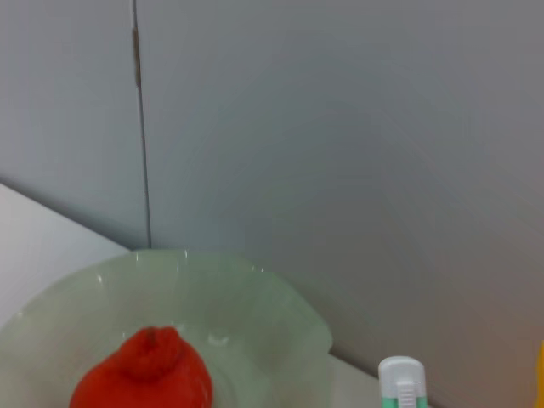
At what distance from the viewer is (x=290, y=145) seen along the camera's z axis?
362 millimetres

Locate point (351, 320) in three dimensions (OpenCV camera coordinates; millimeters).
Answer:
(56, 88, 394)

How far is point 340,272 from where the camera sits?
38.1cm

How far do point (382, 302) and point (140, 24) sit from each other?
0.272 meters

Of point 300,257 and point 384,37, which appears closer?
point 384,37

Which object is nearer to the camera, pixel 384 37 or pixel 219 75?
pixel 384 37

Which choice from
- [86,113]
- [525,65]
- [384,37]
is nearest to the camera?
[525,65]

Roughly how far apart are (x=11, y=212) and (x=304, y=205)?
1.130ft

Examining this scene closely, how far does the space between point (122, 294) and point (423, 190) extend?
0.239 meters

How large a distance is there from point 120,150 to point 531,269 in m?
0.344

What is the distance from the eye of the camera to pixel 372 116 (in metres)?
0.317

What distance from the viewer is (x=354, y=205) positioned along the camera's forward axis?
0.350m

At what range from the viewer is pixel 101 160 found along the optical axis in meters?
0.487

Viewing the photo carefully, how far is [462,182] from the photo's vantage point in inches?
11.81

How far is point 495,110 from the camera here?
275 mm

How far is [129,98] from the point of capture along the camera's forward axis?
43.0 cm

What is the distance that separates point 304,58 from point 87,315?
24.1 cm

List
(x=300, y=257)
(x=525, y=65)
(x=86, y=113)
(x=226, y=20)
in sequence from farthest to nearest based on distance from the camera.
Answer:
1. (x=86, y=113)
2. (x=300, y=257)
3. (x=226, y=20)
4. (x=525, y=65)

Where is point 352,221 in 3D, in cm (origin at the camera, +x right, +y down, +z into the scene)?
(5.2, 1.1, 35.6)

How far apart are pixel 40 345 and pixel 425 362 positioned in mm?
266

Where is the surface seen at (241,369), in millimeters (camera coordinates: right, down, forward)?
(-27, 123, 388)

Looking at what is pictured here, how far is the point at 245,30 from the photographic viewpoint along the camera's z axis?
0.342 m
